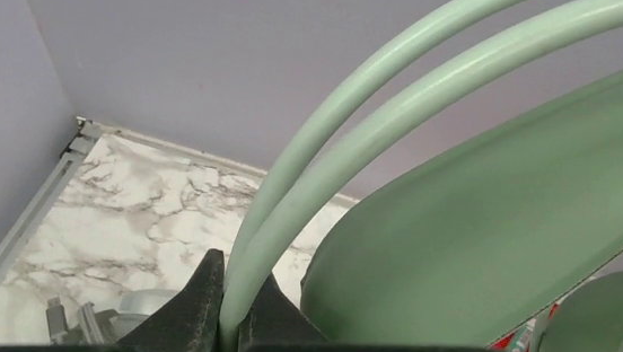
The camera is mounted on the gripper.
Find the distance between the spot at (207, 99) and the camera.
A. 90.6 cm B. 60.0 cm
B
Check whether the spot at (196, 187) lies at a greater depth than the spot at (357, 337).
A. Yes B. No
A
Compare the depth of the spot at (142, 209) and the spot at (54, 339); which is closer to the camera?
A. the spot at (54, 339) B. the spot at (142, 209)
A
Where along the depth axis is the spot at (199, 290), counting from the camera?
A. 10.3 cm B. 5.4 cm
A
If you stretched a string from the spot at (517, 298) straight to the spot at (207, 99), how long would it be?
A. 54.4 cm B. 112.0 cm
A
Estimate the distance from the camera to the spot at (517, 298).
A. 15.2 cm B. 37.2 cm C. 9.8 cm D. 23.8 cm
C
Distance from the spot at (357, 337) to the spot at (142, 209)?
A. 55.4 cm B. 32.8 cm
A
